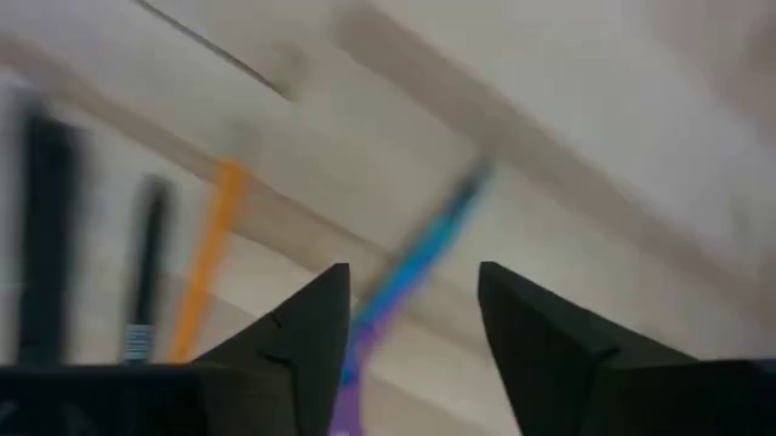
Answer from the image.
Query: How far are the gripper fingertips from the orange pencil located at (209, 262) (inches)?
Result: 3.8
